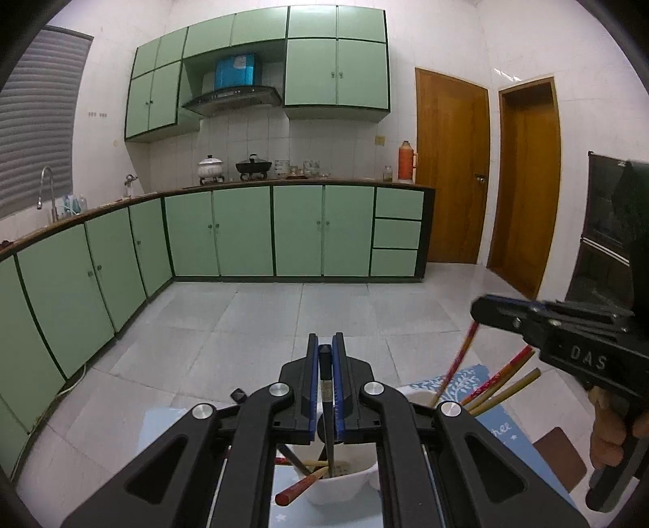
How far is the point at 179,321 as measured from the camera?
1384mm

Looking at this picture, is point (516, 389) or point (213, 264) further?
point (213, 264)

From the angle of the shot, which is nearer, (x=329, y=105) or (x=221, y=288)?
(x=329, y=105)

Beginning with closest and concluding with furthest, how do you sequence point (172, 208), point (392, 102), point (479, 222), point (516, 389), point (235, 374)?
point (516, 389), point (235, 374), point (172, 208), point (392, 102), point (479, 222)

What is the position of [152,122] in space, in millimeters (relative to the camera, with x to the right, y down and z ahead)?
(-1476, -1325, 1445)

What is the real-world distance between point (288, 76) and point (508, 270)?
278.5cm

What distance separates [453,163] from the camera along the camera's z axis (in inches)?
81.45

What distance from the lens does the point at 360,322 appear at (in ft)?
4.79

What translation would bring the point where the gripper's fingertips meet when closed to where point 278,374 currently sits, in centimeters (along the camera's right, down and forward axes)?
(-20.7, 41.3, 92.7)

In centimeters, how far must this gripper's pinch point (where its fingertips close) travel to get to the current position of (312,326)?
131.2

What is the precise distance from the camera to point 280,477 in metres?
0.23

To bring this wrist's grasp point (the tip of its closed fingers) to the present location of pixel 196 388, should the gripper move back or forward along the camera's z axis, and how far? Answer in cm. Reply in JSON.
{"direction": "forward", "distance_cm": 79.2}

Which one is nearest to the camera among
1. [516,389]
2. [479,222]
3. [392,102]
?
[516,389]

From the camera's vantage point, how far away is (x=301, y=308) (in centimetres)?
160.4

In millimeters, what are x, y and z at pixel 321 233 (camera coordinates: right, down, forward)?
(-22, -308, 1799)

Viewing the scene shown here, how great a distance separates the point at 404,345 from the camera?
125.4cm

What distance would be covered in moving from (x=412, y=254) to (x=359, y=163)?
3.153ft

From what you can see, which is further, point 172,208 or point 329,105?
point 172,208

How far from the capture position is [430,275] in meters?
2.13

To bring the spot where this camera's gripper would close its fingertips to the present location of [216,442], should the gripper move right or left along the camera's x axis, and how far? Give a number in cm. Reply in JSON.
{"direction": "left", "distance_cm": 3.4}

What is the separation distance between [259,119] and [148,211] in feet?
4.16

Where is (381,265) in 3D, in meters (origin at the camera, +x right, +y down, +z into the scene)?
(0.451, -0.080, 1.905)

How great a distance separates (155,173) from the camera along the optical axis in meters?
2.01

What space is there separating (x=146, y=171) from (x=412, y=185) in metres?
2.55

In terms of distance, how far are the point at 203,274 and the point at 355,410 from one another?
211.5 cm

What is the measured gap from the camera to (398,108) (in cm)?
186.3

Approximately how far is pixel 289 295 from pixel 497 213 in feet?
7.40
